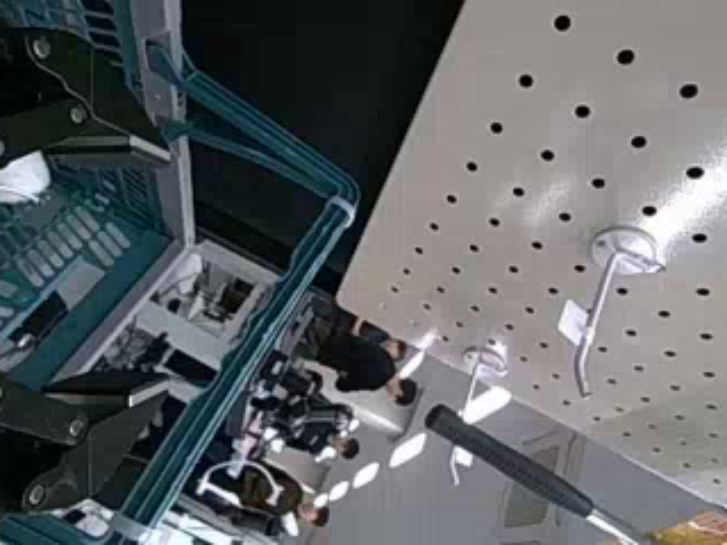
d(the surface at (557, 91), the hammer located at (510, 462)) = 0.267 metres.
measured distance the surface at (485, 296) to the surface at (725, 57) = 0.201 metres.
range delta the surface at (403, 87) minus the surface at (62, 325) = -0.049 metres.
